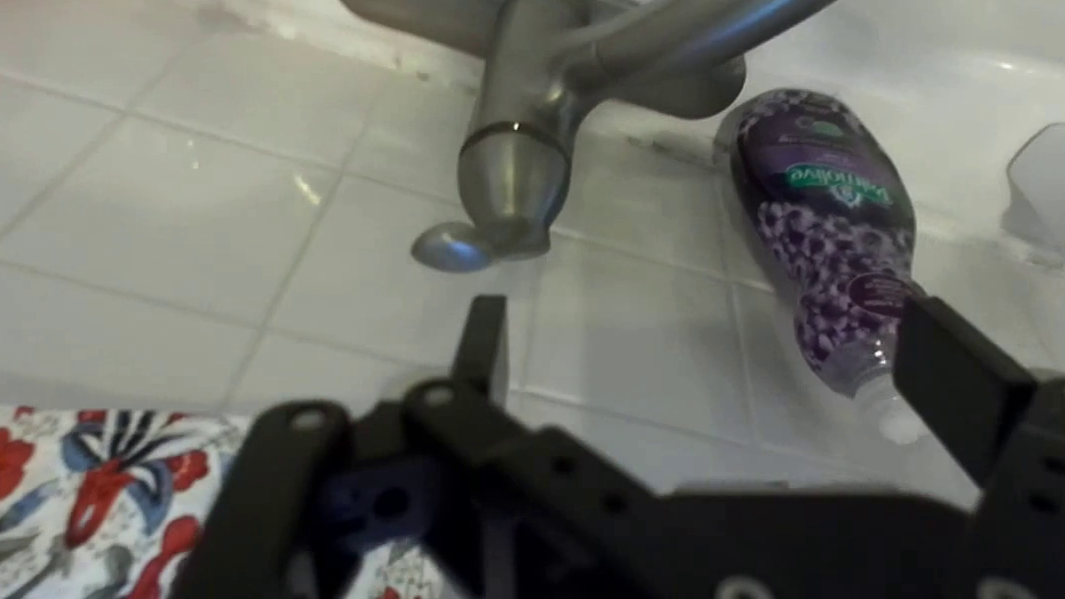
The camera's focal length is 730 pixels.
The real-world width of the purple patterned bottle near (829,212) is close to 8.2 cm.
